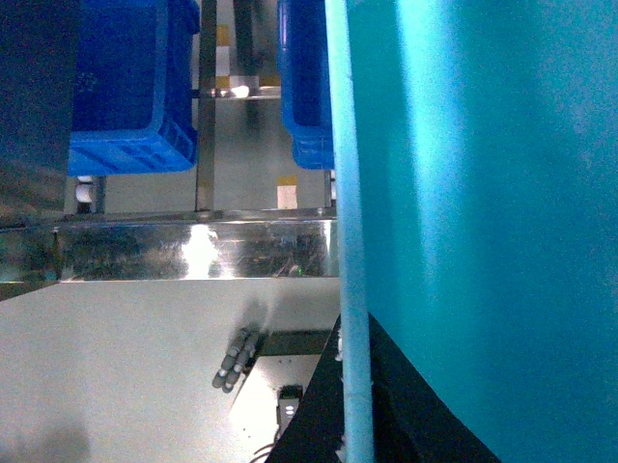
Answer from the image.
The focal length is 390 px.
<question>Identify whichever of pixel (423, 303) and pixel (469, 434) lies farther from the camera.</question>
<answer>Pixel (423, 303)</answer>
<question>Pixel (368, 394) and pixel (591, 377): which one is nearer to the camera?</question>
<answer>Pixel (368, 394)</answer>
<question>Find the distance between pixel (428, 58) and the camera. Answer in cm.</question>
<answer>17.0 cm</answer>
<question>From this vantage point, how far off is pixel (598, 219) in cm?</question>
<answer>16.3 cm</answer>
